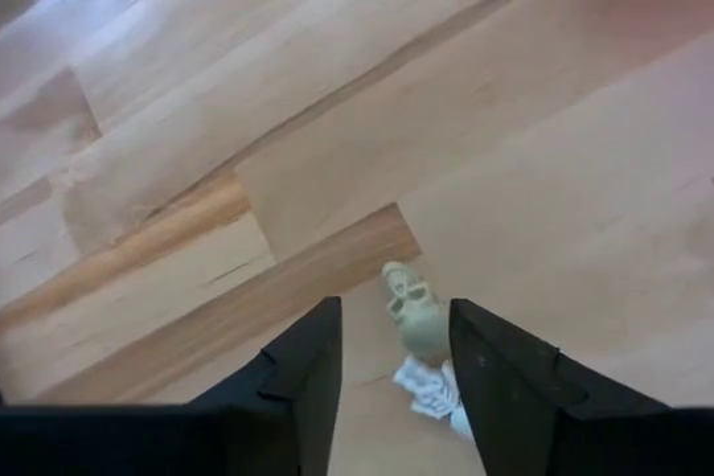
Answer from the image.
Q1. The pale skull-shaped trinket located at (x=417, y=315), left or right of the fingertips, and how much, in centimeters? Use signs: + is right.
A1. +1.0

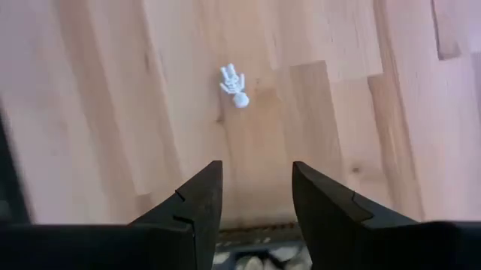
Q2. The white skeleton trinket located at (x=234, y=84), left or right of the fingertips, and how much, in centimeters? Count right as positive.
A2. -1.4

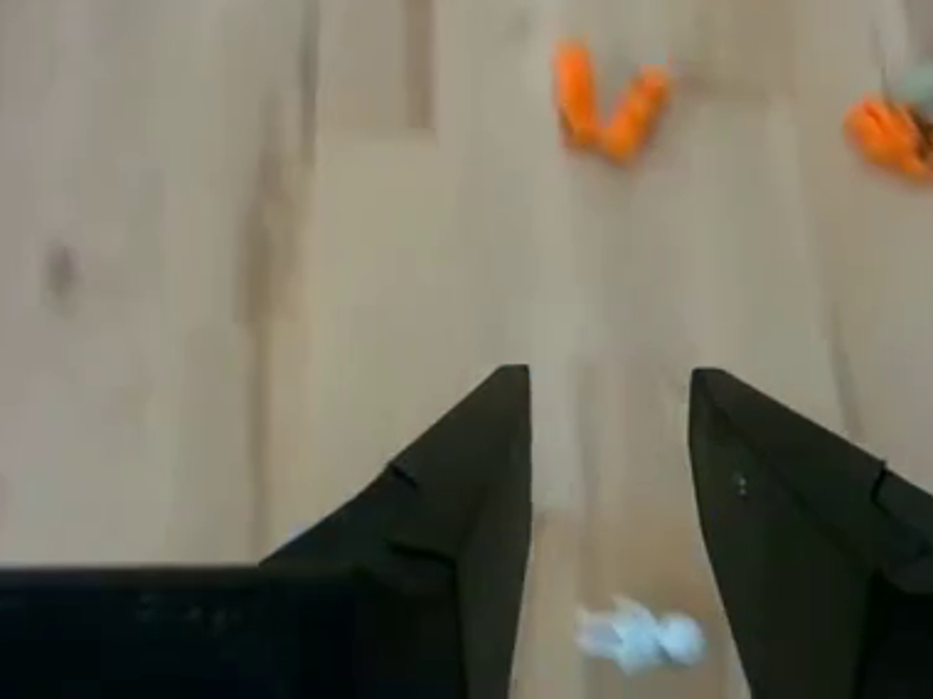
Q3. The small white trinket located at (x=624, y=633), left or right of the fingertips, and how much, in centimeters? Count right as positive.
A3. +1.4

